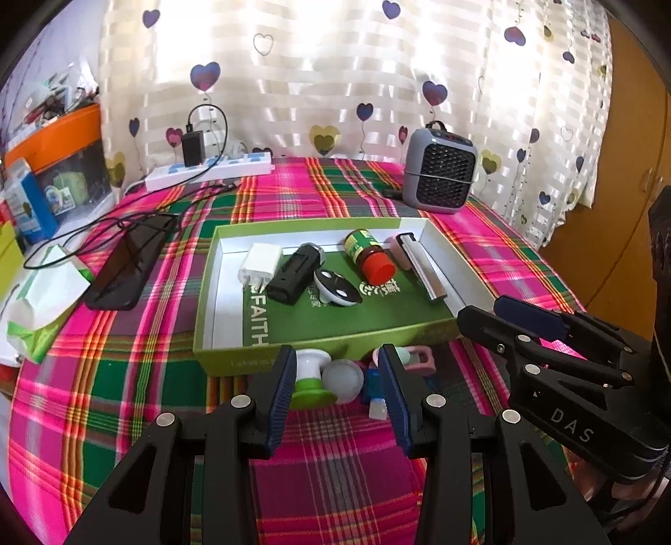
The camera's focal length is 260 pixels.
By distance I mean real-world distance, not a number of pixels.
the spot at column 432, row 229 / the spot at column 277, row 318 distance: 199 millimeters
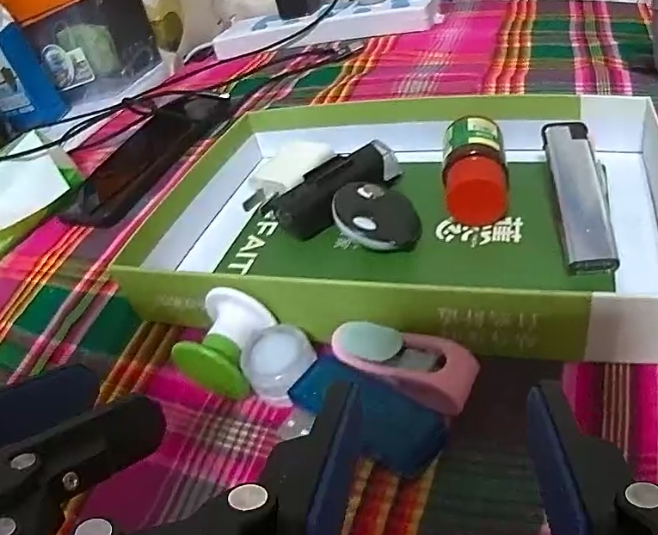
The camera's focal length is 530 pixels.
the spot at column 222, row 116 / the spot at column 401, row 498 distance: 348 millimeters
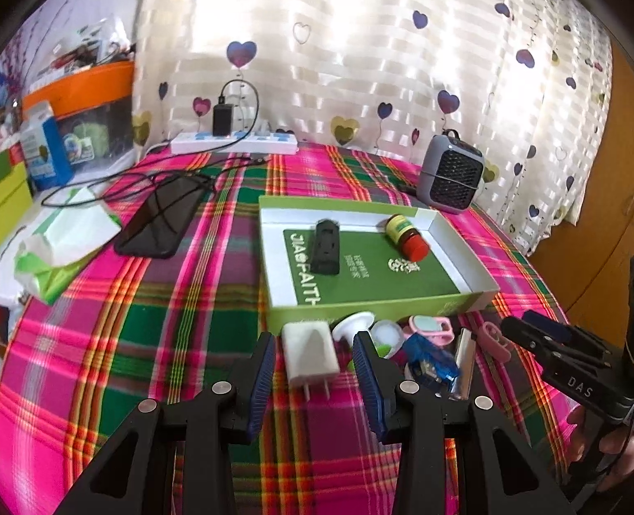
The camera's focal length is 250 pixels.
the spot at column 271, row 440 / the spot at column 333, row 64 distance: 616 millimeters
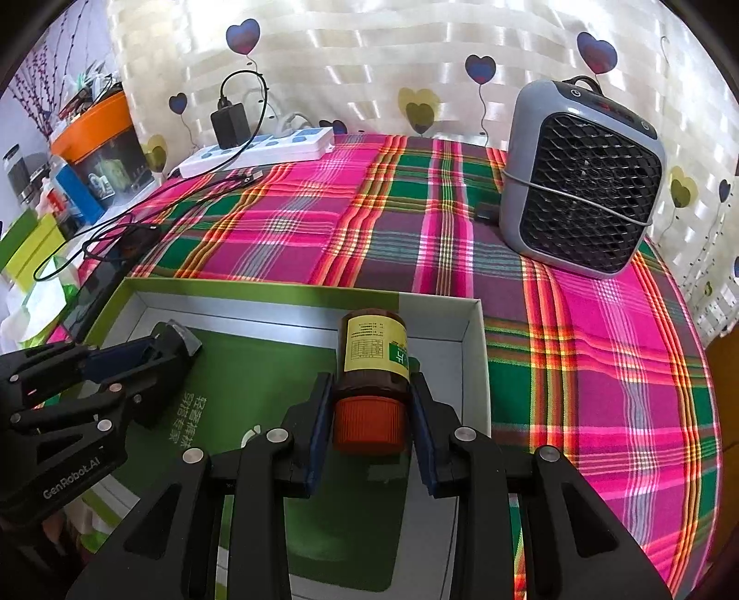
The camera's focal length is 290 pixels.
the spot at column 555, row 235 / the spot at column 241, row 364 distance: 211 millimeters
